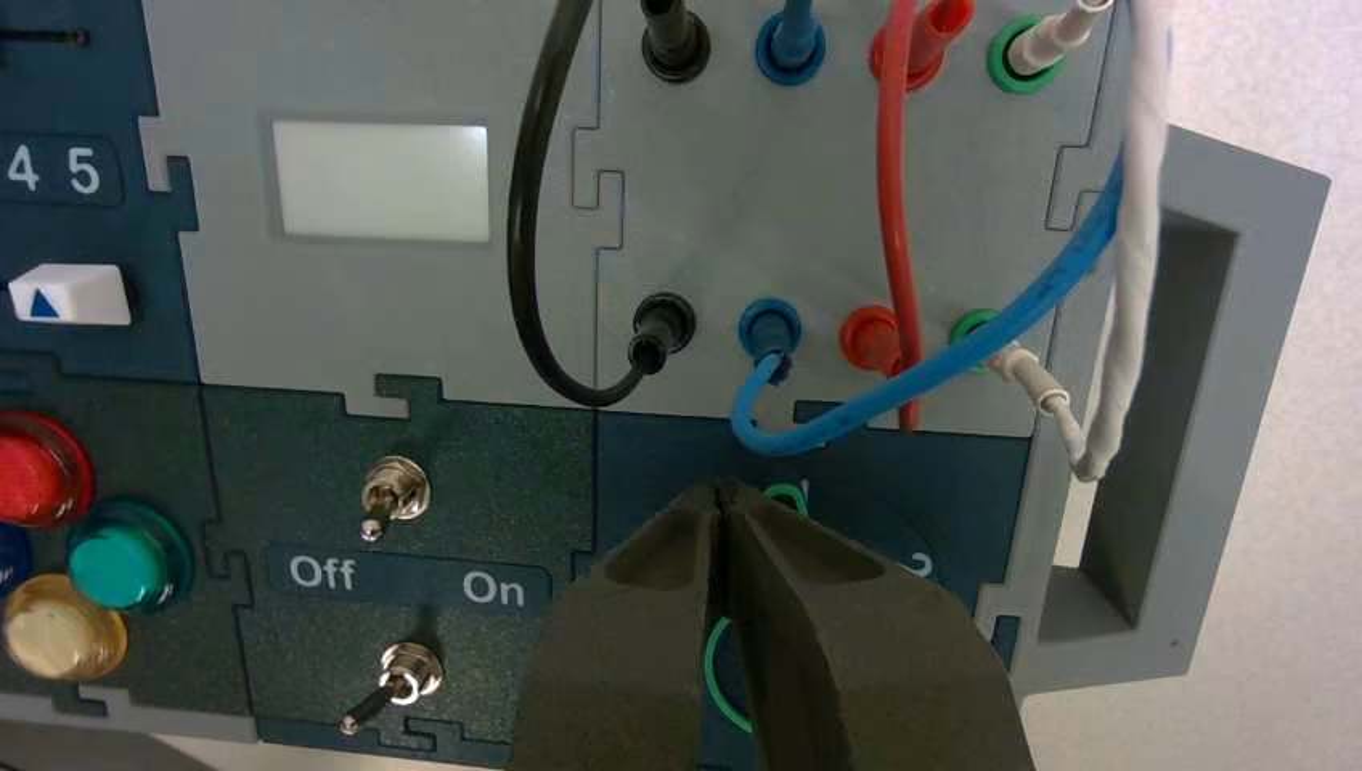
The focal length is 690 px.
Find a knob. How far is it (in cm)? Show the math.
Pixel: (44, 465)
Edge pixels: (46, 418), (46, 527)
Span in the image = 527 − 418 = 109 px
Physical span ≈ 2.9 cm
Depth = focal length × physical span / span in the image = 690 × 2.9 / 109 = 18.4 cm
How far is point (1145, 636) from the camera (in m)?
0.162
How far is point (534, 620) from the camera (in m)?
0.176
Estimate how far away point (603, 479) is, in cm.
16.4
